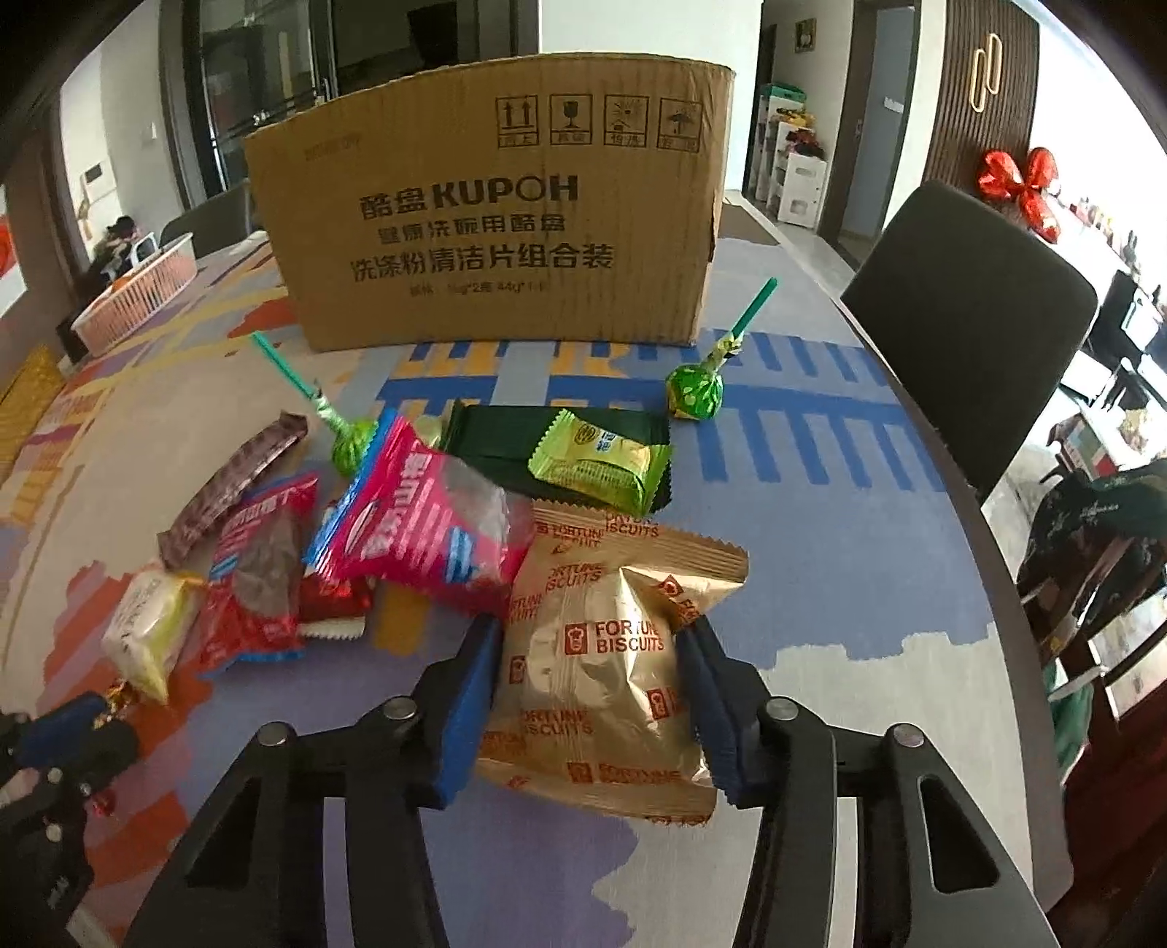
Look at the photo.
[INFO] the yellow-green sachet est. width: 2.3 cm
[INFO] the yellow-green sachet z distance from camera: 14.9 cm
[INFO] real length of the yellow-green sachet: 4.2 cm
